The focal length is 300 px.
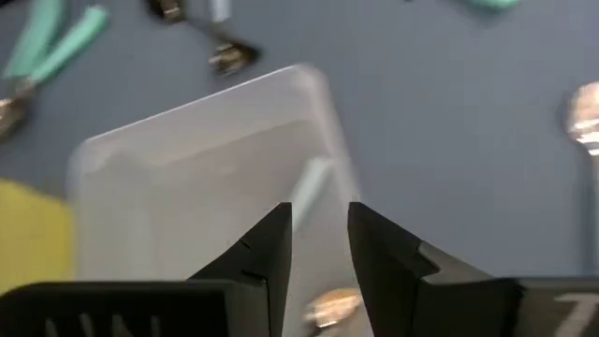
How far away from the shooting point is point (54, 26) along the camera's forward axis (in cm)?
35.5

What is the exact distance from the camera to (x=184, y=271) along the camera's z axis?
24.6cm

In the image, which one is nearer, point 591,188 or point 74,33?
point 591,188

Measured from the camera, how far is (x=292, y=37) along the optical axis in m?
0.288

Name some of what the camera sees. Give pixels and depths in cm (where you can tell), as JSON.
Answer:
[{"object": "clear bin", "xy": [187, 160]}, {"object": "light-blue spoon", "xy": [309, 183], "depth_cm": 24.3}]

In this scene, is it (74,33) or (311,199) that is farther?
(74,33)

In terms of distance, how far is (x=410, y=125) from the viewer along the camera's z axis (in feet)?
0.793

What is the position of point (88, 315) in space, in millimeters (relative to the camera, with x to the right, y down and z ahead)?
(-23, 16, 33)

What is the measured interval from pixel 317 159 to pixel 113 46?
0.883 feet

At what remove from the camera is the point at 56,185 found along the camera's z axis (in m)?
0.296

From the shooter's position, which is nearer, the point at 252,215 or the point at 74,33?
the point at 252,215

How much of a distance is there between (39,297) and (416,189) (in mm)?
227

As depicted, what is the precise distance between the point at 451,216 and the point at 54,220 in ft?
1.082

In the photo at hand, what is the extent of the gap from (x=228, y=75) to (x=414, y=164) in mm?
186

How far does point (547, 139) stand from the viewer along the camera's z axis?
0.218m

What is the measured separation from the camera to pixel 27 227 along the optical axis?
0.787 feet

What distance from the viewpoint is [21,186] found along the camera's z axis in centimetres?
30.6

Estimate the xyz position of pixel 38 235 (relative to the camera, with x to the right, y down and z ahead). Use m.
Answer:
(-0.214, 0.055, 0.247)
